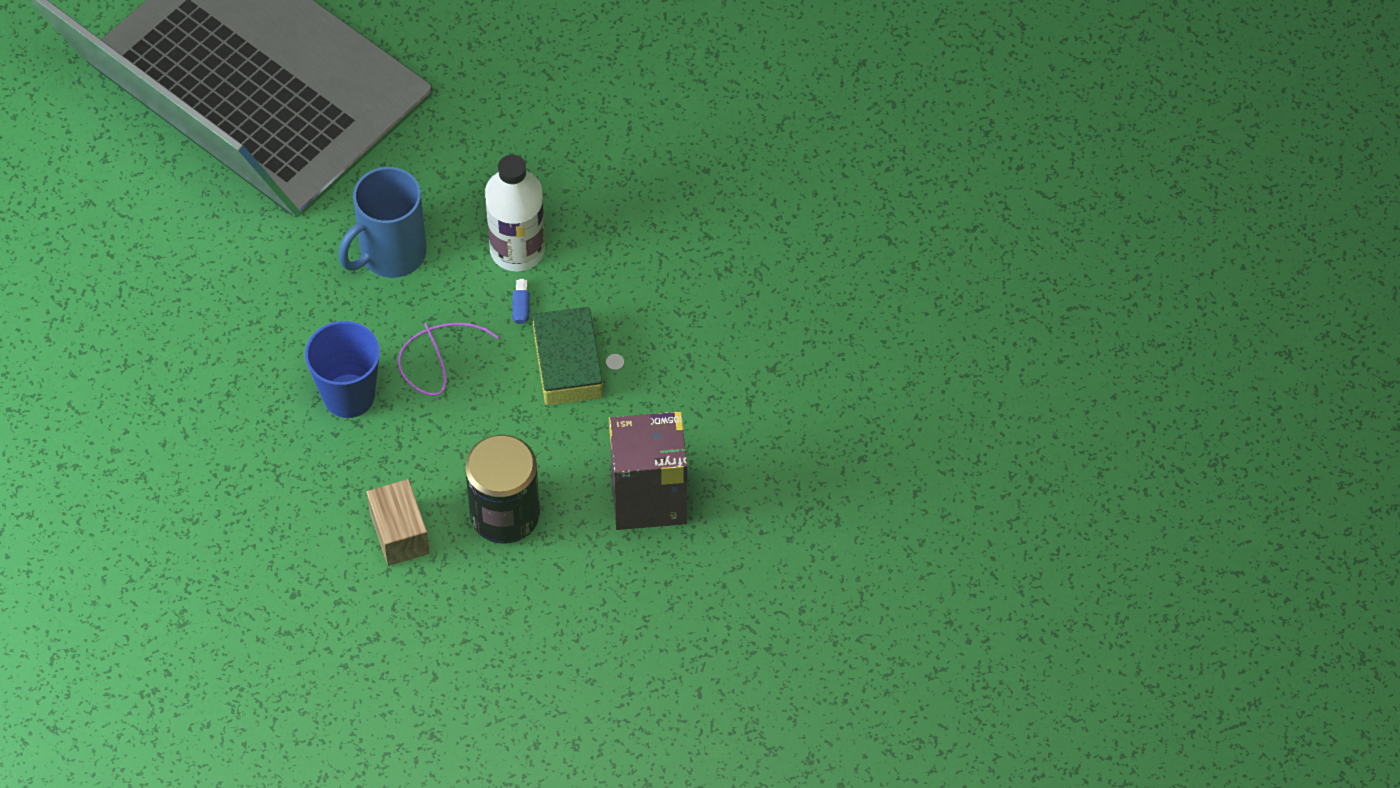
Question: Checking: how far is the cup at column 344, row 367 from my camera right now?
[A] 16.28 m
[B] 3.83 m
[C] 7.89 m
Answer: B

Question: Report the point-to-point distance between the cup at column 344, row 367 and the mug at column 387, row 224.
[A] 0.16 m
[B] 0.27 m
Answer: A

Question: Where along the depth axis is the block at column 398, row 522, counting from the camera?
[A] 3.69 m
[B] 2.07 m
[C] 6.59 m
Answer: A

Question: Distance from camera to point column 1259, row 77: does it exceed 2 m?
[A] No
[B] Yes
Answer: B

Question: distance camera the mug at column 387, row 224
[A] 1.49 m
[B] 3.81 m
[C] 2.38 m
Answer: B

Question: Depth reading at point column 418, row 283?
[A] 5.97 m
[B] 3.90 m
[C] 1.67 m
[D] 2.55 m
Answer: B

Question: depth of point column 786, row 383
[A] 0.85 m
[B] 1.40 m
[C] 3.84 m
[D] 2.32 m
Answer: C

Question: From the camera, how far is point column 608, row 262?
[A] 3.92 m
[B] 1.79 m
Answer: A

